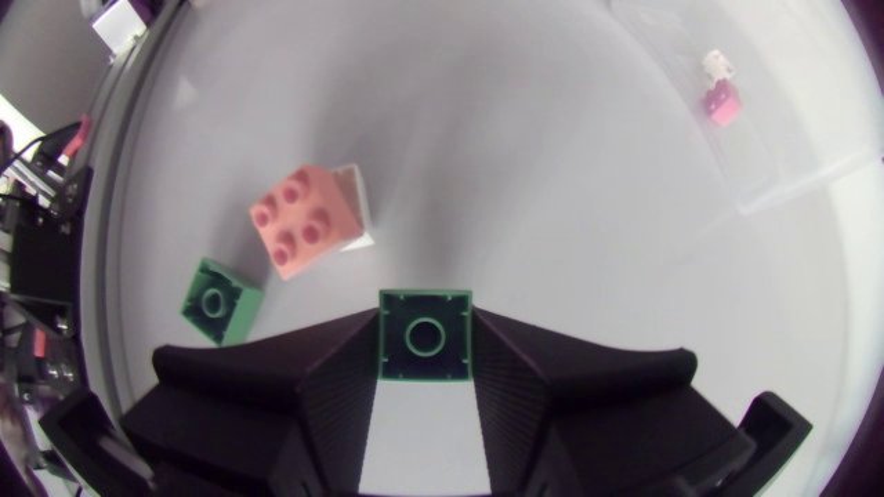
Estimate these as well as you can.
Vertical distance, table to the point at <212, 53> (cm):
0
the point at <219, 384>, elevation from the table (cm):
10
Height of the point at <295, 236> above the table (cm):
4
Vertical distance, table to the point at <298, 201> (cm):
5
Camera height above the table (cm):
14
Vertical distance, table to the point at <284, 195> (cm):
5
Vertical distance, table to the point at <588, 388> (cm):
10
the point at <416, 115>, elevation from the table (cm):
0
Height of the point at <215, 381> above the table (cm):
10
